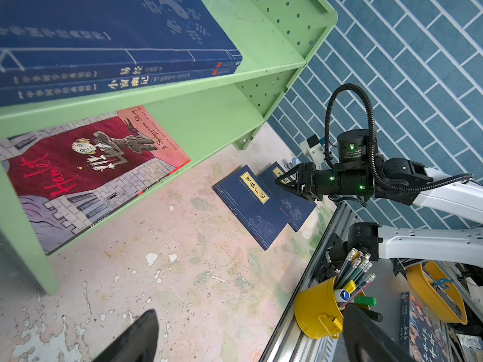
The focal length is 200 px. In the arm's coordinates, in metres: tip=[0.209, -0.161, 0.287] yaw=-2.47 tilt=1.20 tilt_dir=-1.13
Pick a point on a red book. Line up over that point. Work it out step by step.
Red book: pixel (78, 167)
Spot straight below the gripper: (142, 354)
Gap right in the picture ≈ -0.131 m
Gap up in the picture ≈ 0.148 m
Picture right, in the arm's axes = (cos(yaw), sin(yaw)) = (cos(-2.47), sin(-2.47)) = (-0.783, -0.622)
Picture up, in the arm's axes = (-sin(yaw), cos(yaw)) = (0.622, -0.783)
Move = gap right · picture right + gap up · picture up = -0.131 · (-0.783, -0.622) + 0.148 · (0.622, -0.783) = (0.195, -0.034) m
New position = tip + move = (0.209, -0.161) + (0.195, -0.034) = (0.404, -0.195) m
Length of the move = √(0.195² + (-0.034)²) = 0.198 m
Lined up before the move (within 0.02 m)? 0.198 ≥ 0.02, so no
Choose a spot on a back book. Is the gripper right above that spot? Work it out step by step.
Back book: pixel (34, 42)
Spot straight below the gripper: (142, 354)
Gap right in the picture ≈ -0.114 m
Gap up in the picture ≈ 0.082 m
Picture right, in the arm's axes = (cos(yaw), sin(yaw)) = (cos(-2.47), sin(-2.47)) = (-0.783, -0.622)
Picture up, in the arm's axes = (-sin(yaw), cos(yaw)) = (0.622, -0.783)
Move = gap right · picture right + gap up · picture up = -0.114 · (-0.783, -0.622) + 0.082 · (0.622, -0.783) = (0.140, 0.007) m
New position = tip + move = (0.209, -0.161) + (0.140, 0.007) = (0.349, -0.154) m
Length of the move = √(0.140² + 0.007²) = 0.140 m
Lined up (within 0.02 m)? 0.140 ≥ 0.02, so no
